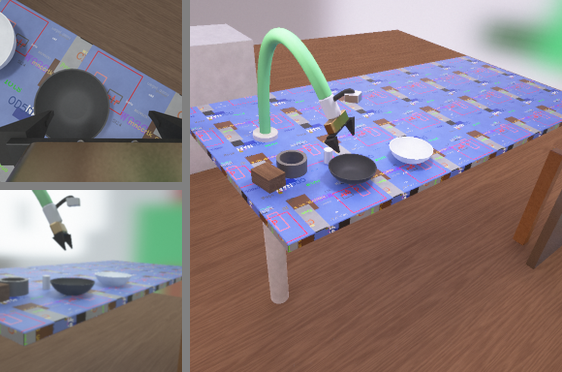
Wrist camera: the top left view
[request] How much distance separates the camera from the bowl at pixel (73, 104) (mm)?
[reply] 279
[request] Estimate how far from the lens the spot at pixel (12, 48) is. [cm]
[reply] 25.4
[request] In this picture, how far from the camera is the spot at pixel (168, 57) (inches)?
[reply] 48.9
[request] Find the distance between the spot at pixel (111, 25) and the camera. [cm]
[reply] 129.8
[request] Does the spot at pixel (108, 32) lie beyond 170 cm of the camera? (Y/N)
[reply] N.
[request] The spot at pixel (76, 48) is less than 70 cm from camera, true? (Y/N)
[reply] Y.
